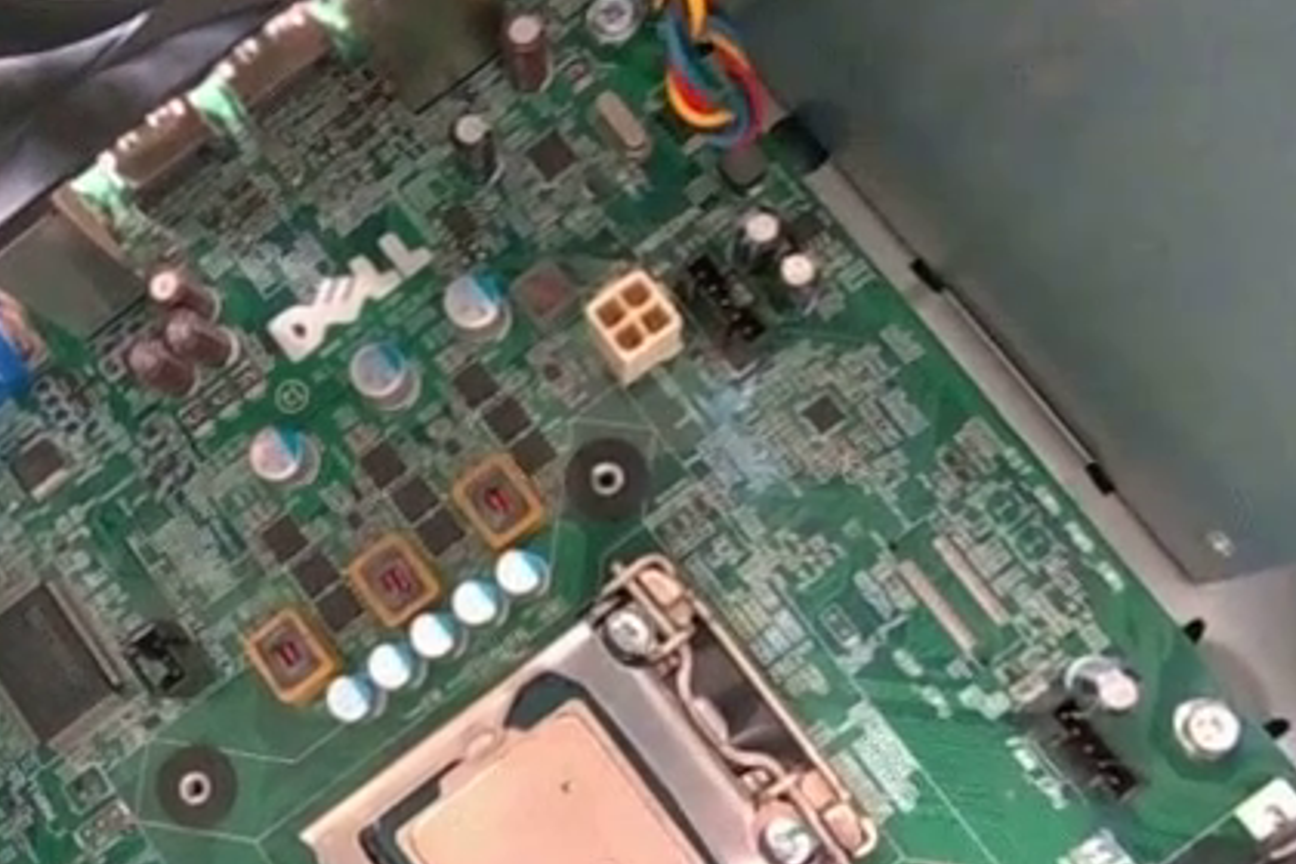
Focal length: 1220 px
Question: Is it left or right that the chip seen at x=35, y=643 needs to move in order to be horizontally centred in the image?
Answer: Right.

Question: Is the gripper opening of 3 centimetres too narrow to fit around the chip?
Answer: No.

